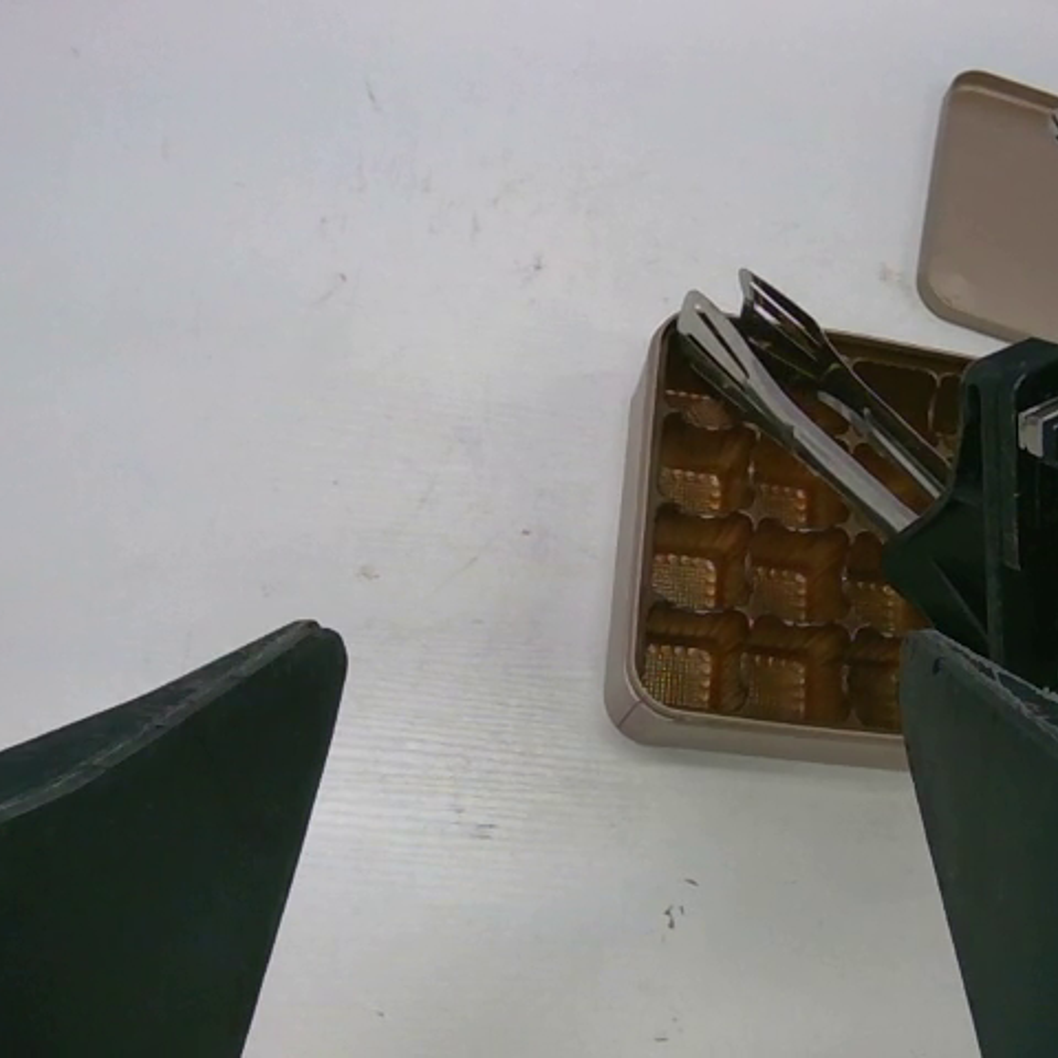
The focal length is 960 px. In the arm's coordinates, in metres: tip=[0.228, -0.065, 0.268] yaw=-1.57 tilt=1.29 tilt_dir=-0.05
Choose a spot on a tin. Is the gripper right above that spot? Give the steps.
Tin: pixel (629, 552)
Spot straight below the gripper: (515, 829)
Error right in the image ≈ 0.037 m
Error up in the image ≈ 0.107 m
Image right, in the arm's axes = (cos(yaw), sin(yaw)) = (cos(-1.57), sin(-1.57)) = (0.001, -1.000)
Image up, in the arm's axes = (-sin(yaw), cos(yaw)) = (1.000, 0.001)
Move = error right × image right + error up × image up = 0.037 × (0.001, -1.000) + 0.107 × (1.000, 0.001) = (0.107, -0.037) m
Goal = tip + move = (0.228, -0.065) + (0.107, -0.037) = (0.335, -0.102) m
Distance to move = √(0.107² + (-0.037)²) = 0.113 m
Lined up (within 0.02 m)? 0.113 ≥ 0.02, so no
